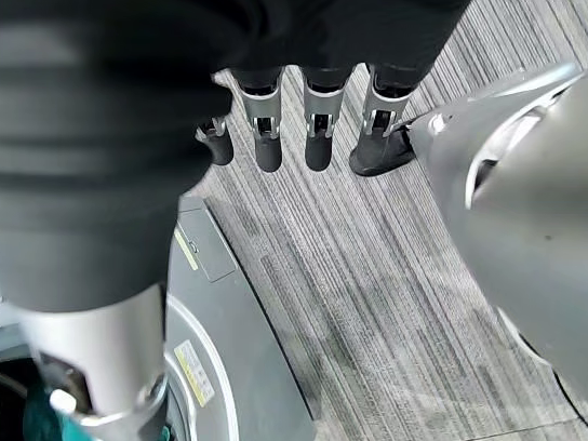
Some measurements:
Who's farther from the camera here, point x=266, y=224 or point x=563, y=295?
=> I'd go with point x=266, y=224.
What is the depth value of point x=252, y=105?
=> Point x=252, y=105 sits about 147 millimetres away.
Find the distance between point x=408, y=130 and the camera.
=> Depth: 570 millimetres.
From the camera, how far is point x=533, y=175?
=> 129 millimetres, roughly.
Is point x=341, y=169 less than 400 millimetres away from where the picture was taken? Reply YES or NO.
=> NO.
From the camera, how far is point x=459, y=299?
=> I'd say 567 millimetres.
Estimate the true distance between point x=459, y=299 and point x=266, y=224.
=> Approximately 361 millimetres.
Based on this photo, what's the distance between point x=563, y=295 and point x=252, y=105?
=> 132 millimetres
